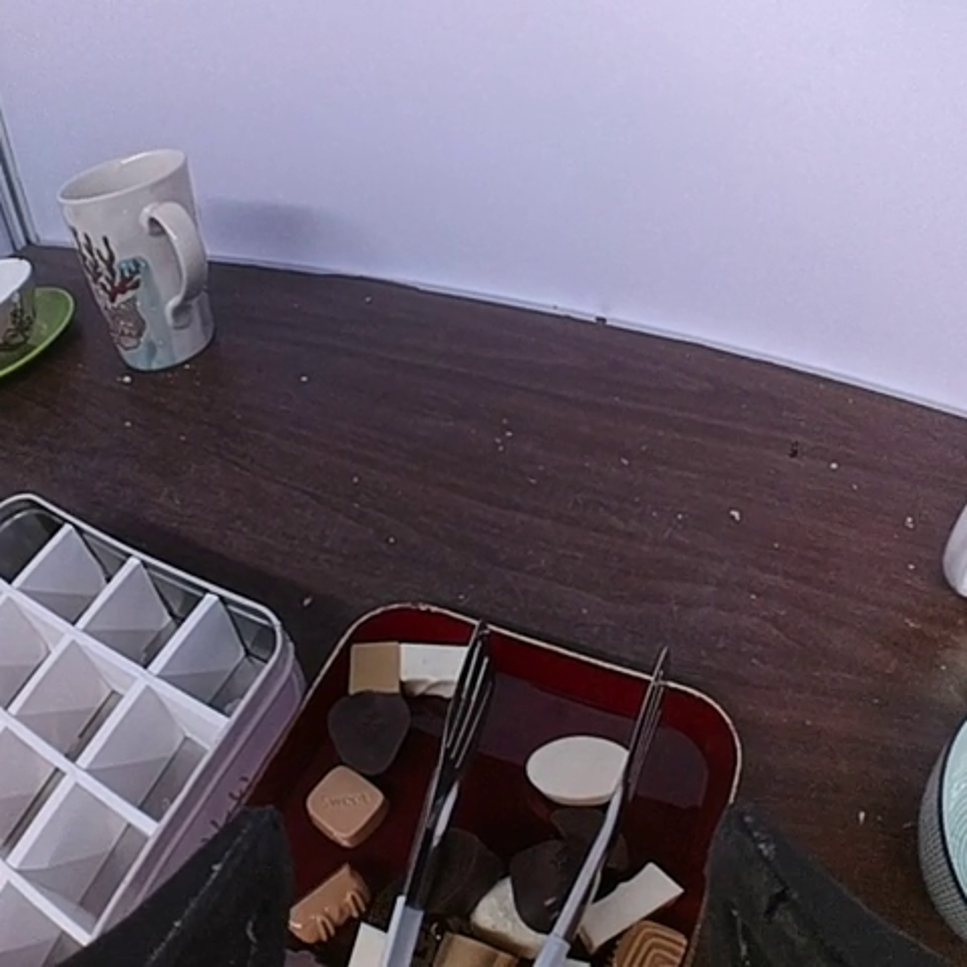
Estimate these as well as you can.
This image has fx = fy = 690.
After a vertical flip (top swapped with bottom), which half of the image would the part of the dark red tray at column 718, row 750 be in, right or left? Right.
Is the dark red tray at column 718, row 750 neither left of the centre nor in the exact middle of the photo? Yes.
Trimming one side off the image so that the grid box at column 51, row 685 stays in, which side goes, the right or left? Right.
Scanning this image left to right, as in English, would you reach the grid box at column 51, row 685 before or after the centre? Before.
